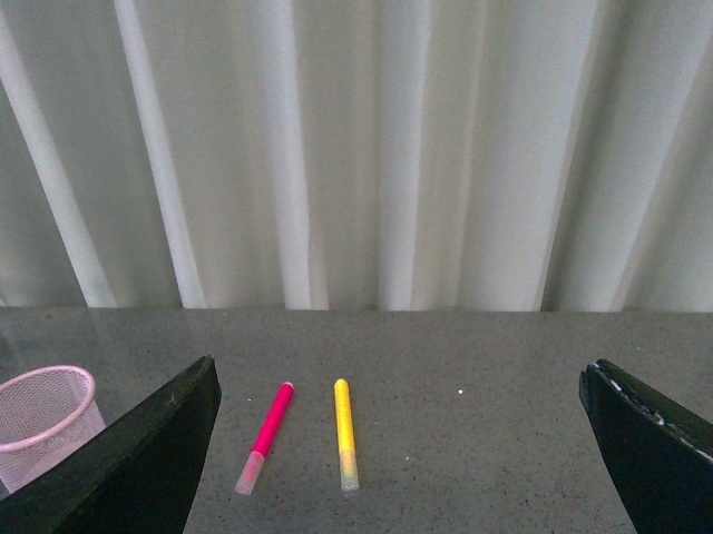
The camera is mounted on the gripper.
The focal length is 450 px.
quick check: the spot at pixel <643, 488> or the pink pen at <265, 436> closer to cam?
The spot at pixel <643, 488>

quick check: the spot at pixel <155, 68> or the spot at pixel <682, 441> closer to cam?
The spot at pixel <682, 441>

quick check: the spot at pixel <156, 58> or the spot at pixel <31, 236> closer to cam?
The spot at pixel <156, 58>

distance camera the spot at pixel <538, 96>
~503 millimetres

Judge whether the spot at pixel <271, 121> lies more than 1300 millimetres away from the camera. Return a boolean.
False

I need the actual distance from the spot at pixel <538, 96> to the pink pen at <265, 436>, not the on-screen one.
~474 millimetres

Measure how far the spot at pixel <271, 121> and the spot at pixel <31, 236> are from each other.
~407 millimetres

